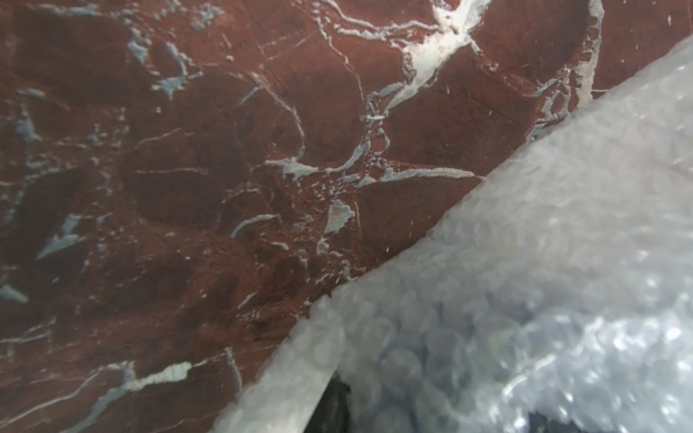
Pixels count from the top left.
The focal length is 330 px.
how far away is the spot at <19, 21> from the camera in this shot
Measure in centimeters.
12.1
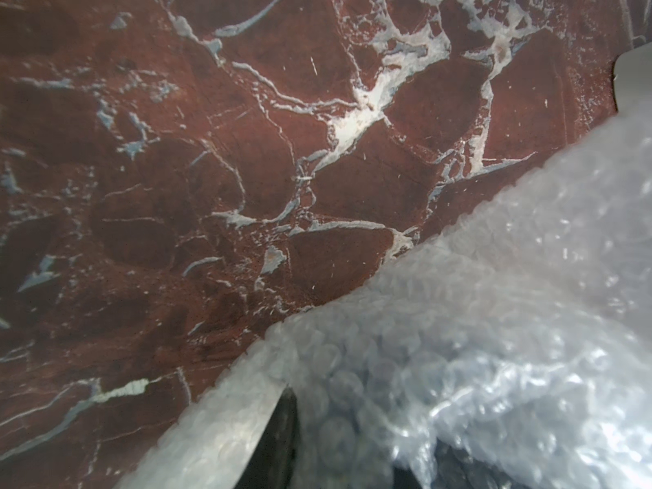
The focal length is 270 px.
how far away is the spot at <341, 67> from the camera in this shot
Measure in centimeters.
14.4
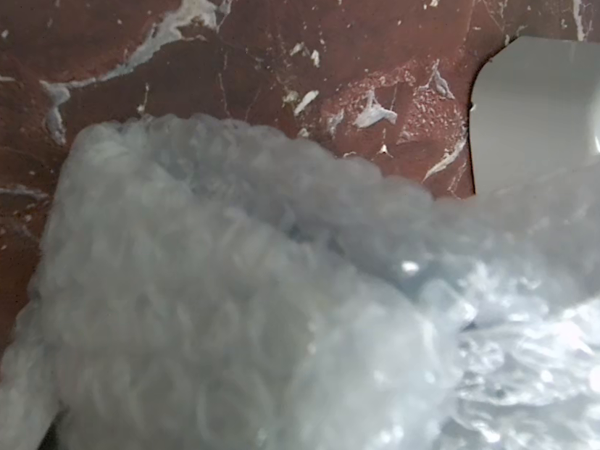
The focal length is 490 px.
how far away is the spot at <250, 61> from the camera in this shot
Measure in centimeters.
15.3
